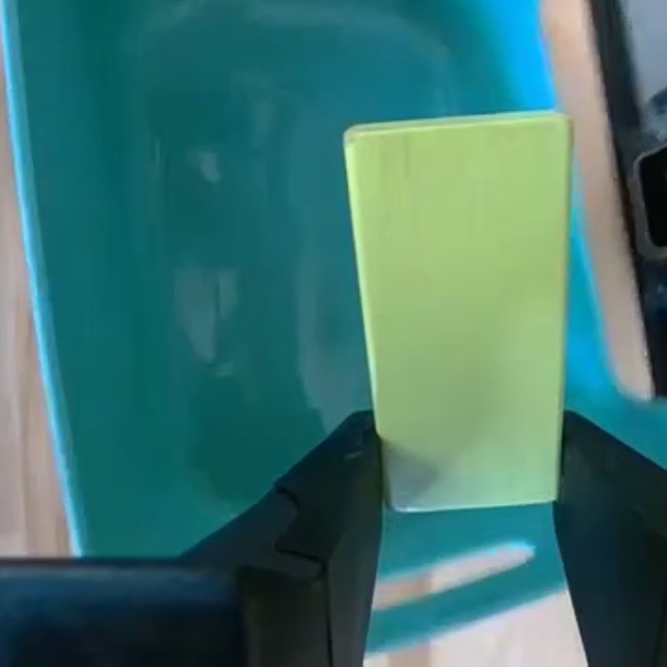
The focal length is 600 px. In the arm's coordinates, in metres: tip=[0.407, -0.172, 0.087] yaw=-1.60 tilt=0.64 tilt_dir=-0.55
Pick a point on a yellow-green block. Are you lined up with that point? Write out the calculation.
Yellow-green block: pixel (458, 306)
Where the gripper would land if lowered vertically: (467, 443)
Error right in the picture ≈ -0.013 m
Error up in the picture ≈ 0.019 m
Picture right, in the arm's axes = (cos(yaw), sin(yaw)) = (cos(-1.60), sin(-1.60)) = (-0.029, -1.000)
Picture up, in the arm's axes = (-sin(yaw), cos(yaw)) = (1.000, -0.029)
Move = error right × picture right + error up × picture up = -0.013 × (-0.029, -1.000) + 0.019 × (1.000, -0.029) = (0.019, 0.012) m
Goal = tip + move = (0.407, -0.172) + (0.019, 0.012) = (0.426, -0.160) m
Distance to move = √(0.019² + 0.012²) = 0.022 m
Lined up (within 0.02 m)? 0.022 ≥ 0.02, so no
